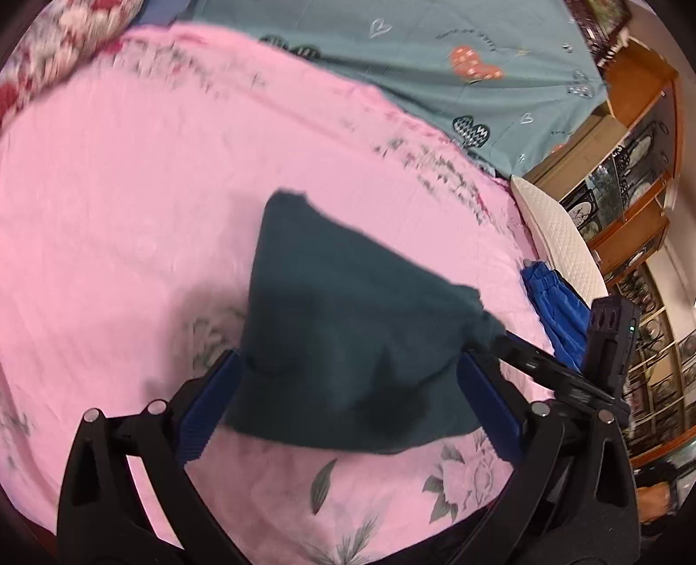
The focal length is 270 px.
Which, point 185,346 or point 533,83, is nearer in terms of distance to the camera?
point 185,346

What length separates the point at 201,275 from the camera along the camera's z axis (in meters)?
0.166

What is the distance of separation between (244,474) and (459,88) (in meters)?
0.833

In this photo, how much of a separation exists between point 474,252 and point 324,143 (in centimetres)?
29.1

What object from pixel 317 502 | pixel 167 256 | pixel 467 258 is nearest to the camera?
pixel 317 502

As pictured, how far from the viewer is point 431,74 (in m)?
0.495

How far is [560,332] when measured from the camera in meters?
0.459

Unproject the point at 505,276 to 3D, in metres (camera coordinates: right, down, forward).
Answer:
(0.301, -0.010, 0.455)

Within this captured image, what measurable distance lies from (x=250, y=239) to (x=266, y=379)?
11.1 centimetres

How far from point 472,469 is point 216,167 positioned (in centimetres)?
37.4

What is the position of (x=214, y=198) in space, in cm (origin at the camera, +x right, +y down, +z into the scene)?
(-11.4, -7.2, 20.4)

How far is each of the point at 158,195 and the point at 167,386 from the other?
15.3 cm

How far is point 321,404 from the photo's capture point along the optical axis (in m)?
0.150

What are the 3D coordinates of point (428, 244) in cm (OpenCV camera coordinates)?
(10.5, -5.0, 34.0)

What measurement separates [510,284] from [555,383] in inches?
14.43

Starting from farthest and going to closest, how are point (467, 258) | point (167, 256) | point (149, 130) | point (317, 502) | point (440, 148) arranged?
point (440, 148) → point (467, 258) → point (149, 130) → point (167, 256) → point (317, 502)

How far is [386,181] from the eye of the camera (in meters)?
0.365

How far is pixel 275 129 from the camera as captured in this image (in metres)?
0.293

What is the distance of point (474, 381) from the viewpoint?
9.6 cm

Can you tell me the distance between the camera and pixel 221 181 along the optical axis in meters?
0.216

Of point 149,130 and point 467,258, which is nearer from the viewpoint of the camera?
point 149,130

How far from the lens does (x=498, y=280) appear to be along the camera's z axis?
42.1 centimetres

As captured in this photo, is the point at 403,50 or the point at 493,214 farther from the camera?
the point at 493,214
